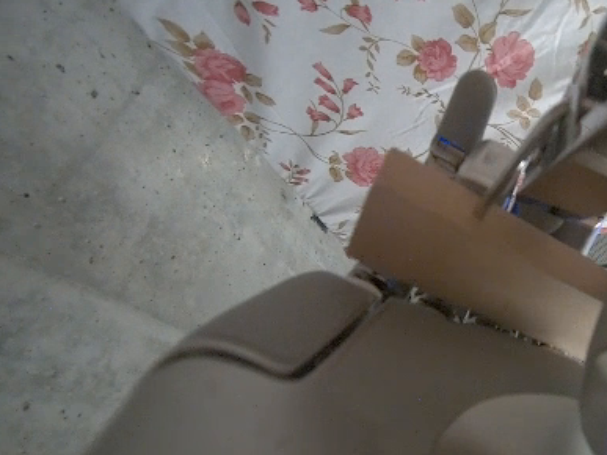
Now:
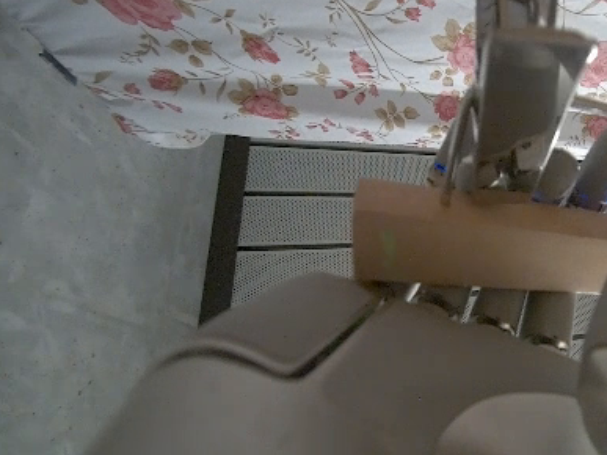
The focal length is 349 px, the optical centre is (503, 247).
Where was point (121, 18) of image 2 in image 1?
[359, 184]
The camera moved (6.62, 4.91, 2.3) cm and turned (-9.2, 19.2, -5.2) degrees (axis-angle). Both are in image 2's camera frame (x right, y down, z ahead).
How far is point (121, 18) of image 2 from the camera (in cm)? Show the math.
Match in image 1: (359, 184)
Lens distortion: small, but non-square pixels can throw off triangulation
Estimated depth ≈ 43.2 cm
